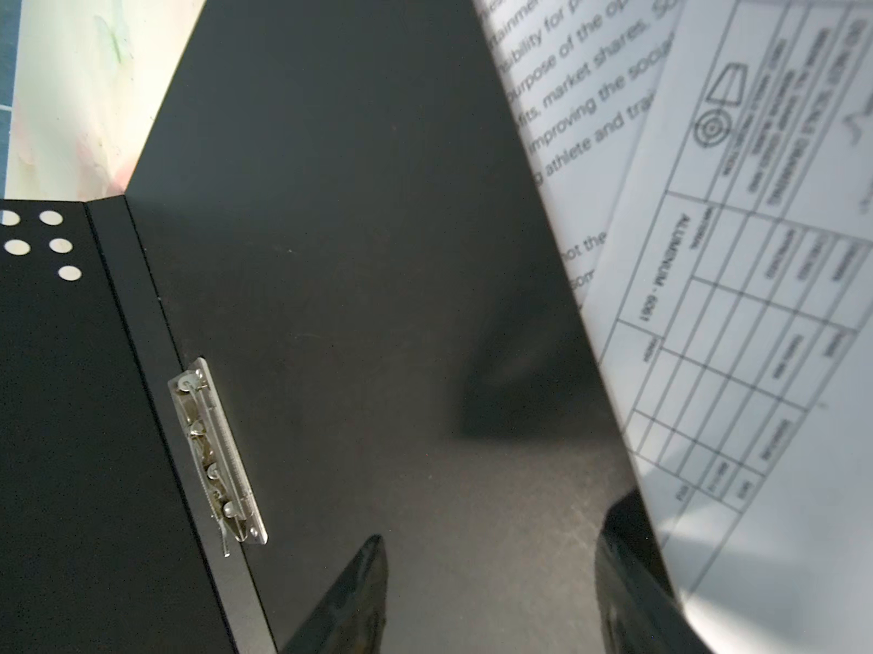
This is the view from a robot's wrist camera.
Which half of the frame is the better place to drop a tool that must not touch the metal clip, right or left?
Right
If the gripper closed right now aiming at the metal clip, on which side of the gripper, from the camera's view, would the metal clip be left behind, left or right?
Left
